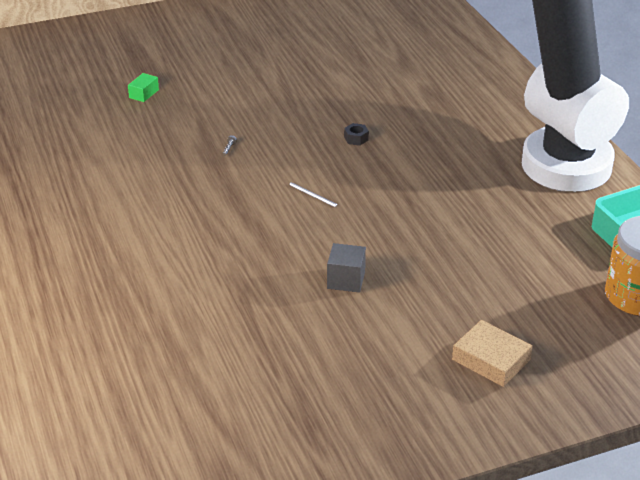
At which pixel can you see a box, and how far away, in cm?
(492,352), 141.2 cm

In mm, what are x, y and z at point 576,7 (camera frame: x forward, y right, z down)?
(1526, 321, -291)

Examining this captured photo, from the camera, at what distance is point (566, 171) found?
1684mm

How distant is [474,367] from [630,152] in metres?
2.212

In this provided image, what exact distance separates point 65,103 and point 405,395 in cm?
80.2

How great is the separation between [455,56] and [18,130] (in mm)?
710

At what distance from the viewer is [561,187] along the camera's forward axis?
169.8cm

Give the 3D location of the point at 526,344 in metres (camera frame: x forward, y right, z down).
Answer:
(1.423, 0.241, 0.122)

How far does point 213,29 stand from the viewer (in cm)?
208.0

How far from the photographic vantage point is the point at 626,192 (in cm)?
163.4

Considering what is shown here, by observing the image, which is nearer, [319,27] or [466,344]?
[466,344]

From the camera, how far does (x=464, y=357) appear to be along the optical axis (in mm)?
1420

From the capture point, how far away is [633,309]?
1487 millimetres

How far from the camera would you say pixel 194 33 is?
6.787 ft

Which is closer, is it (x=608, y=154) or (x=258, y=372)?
(x=258, y=372)

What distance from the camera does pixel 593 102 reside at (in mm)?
1620

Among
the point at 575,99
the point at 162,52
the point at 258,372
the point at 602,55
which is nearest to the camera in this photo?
the point at 258,372

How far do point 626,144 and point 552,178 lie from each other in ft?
6.257
